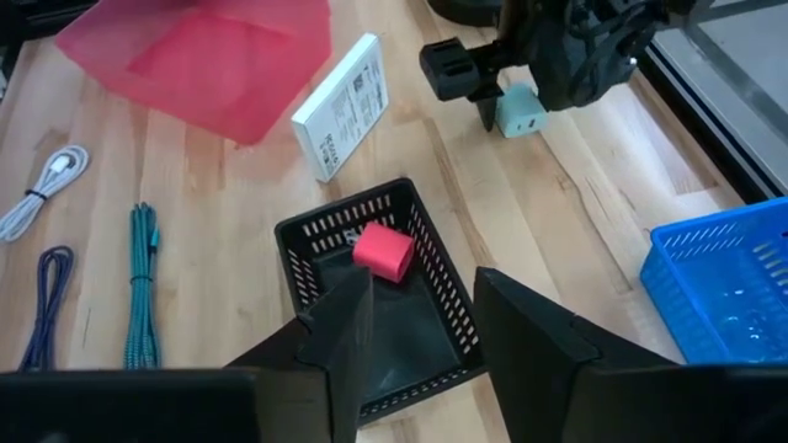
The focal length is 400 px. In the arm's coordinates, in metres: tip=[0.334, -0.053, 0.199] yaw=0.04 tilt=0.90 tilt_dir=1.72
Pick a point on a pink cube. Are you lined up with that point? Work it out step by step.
Pink cube: pixel (384, 251)
Spot straight below the gripper: (443, 383)
Gap right in the picture ≈ -0.040 m
Gap up in the picture ≈ 0.100 m
Picture right, in the arm's axes = (cos(yaw), sin(yaw)) = (cos(0.04), sin(0.04)) = (0.999, 0.040)
Picture up, in the arm's axes = (-sin(yaw), cos(yaw)) = (-0.040, 0.999)
Move = gap right × picture right + gap up × picture up = -0.040 × (0.999, 0.040) + 0.100 × (-0.040, 0.999) = (-0.044, 0.098) m
New position = tip + move = (0.334, -0.053) + (-0.044, 0.098) = (0.290, 0.045) m
Distance to move = √((-0.044)² + 0.098²) = 0.107 m
Lined up (within 0.02 m)? 0.107 ≥ 0.02, so no
